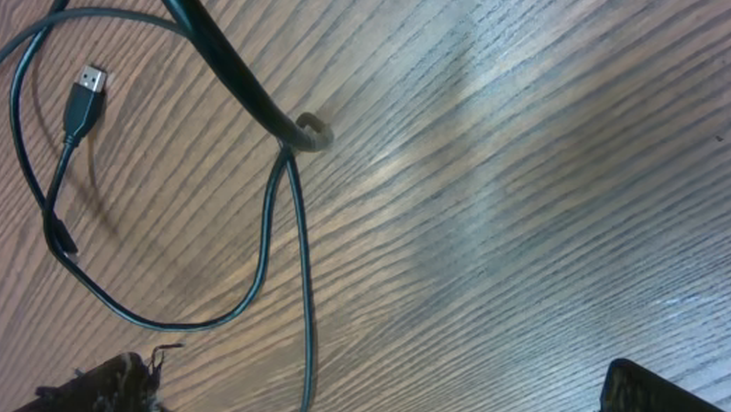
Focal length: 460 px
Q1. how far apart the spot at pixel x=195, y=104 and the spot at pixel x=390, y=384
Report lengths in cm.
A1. 19.4 centimeters

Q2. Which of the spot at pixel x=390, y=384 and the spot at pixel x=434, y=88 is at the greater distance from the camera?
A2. the spot at pixel x=390, y=384

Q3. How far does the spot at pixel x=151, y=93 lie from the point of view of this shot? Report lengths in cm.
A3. 26.4 centimeters

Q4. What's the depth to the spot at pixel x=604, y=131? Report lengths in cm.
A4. 18.8 centimeters

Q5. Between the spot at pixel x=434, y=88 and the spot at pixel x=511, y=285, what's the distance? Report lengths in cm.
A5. 10.2 centimeters

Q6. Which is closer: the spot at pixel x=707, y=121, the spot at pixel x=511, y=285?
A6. the spot at pixel x=707, y=121

